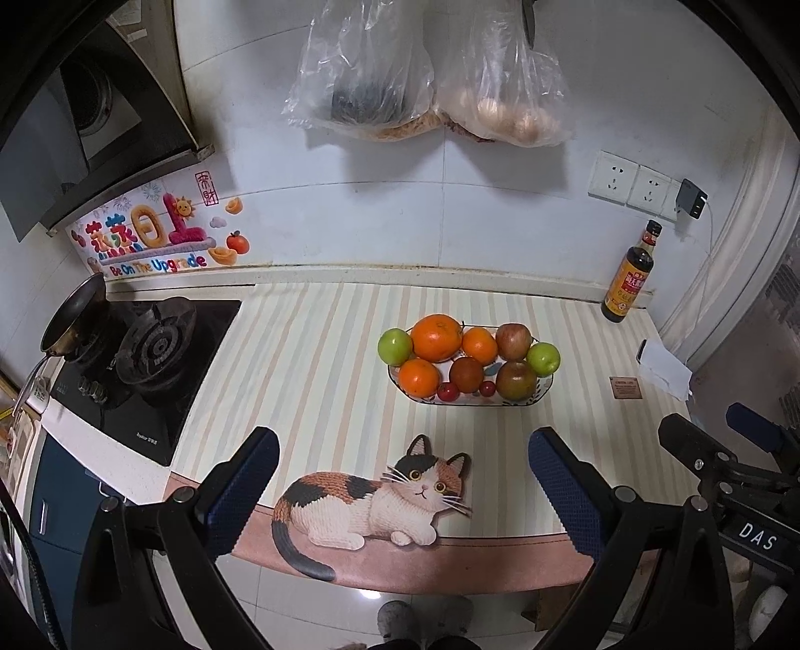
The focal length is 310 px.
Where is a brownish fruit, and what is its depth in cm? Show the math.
Position in the image: (515, 382)
Endpoints: (516, 361), (516, 401)
Span in the image = 401 - 361 = 40 px
Physical span: about 5.9 cm
Depth = focal length * physical span / span in the image = 310 * 5.9 / 40 = 45.7 cm
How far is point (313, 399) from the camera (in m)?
0.473
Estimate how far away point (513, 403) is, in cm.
44.3
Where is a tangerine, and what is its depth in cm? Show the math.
Position in the image: (437, 335)
Endpoints: (413, 342), (461, 333)
Span in the image = sqrt((461 - 413)^2 + (342 - 333)^2) = 49 px
Physical span: about 7.6 cm
Depth = focal length * physical span / span in the image = 310 * 7.6 / 49 = 48.1 cm
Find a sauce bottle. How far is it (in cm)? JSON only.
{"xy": [637, 265], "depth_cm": 44.9}
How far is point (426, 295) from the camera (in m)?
0.618
